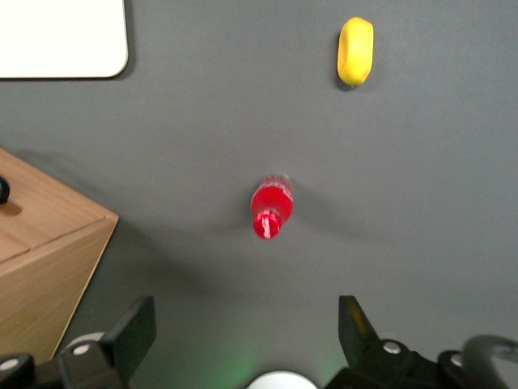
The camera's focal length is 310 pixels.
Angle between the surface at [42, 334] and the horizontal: 89 degrees
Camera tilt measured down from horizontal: 77 degrees
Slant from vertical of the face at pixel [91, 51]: 88 degrees
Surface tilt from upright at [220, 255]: 90 degrees
